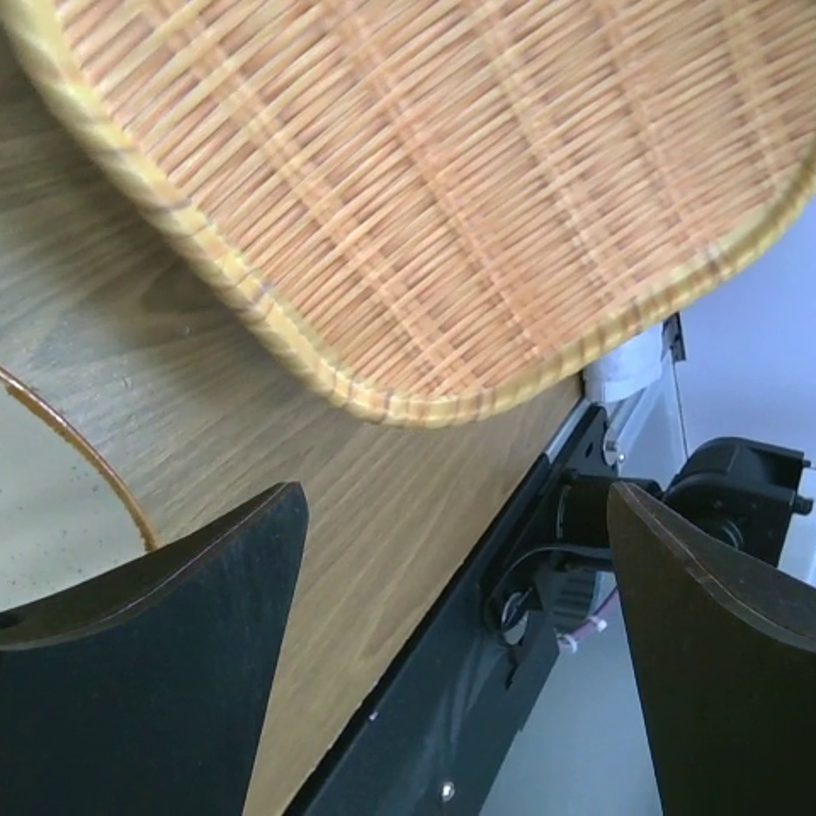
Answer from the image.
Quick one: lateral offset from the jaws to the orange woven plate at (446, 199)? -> 0.4 cm left
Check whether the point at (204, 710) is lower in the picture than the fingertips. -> yes
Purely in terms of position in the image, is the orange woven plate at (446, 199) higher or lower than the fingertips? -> higher
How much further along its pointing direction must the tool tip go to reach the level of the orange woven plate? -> ~9.1 cm
